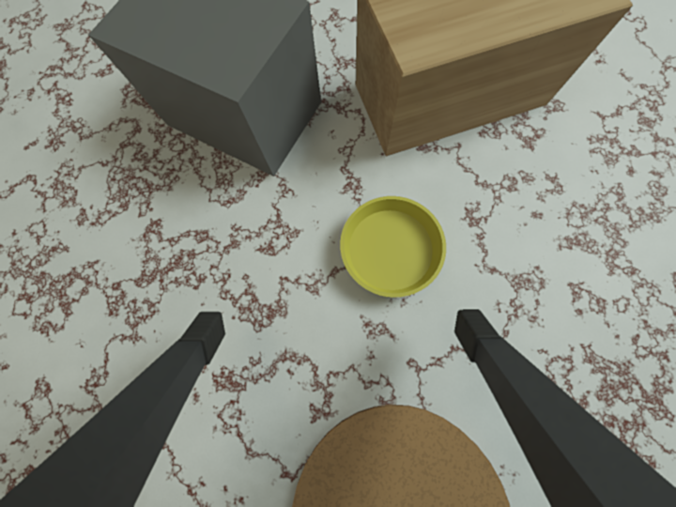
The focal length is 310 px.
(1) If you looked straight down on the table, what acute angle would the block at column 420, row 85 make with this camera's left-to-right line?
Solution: 18°
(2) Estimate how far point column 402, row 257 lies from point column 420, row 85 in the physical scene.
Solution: 3.4 inches
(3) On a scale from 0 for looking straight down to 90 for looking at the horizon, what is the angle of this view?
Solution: 15°
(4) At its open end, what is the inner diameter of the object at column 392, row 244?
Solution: 2.1 inches
